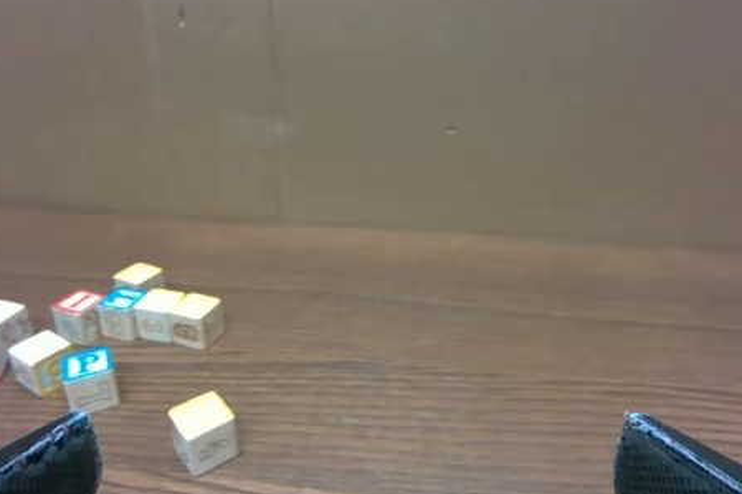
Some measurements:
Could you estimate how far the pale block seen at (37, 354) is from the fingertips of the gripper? 13.8 inches
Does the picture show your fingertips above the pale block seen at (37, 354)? no
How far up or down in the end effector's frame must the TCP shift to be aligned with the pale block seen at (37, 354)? down 5.9 inches
